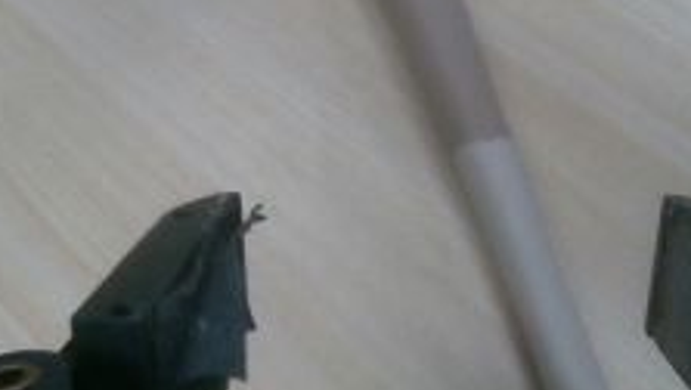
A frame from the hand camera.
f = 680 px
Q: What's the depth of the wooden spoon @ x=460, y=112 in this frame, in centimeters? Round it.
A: Around 18cm.
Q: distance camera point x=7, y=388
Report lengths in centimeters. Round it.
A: Around 6cm.
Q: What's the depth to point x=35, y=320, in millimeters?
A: Around 171mm.
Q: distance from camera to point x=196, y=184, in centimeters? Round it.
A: Around 18cm.
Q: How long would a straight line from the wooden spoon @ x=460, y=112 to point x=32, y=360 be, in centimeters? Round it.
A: Around 13cm.
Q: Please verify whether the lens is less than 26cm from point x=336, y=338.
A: Yes.
